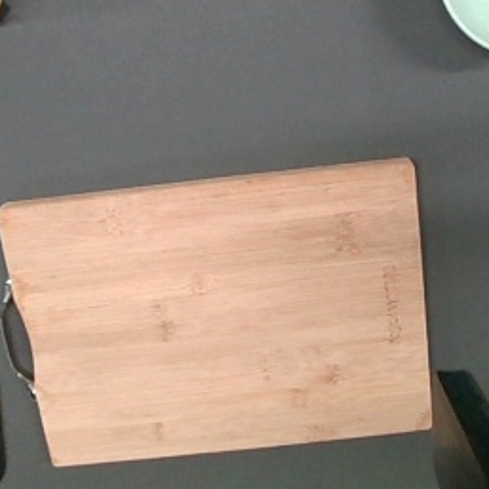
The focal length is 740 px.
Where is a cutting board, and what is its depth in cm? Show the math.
Pixel: (229, 312)
Endpoints: (29, 336), (422, 293)
Span in pixels = sqrt((422 - 29)**2 + (336 - 293)**2) = 395 px
True span ~ 32.4 cm
Distance = focal length * true span / span in pixels = 740 * 32.4 / 395 = 60.7 cm
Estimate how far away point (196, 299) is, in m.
0.596
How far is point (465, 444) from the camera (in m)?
0.123
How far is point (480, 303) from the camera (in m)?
0.609
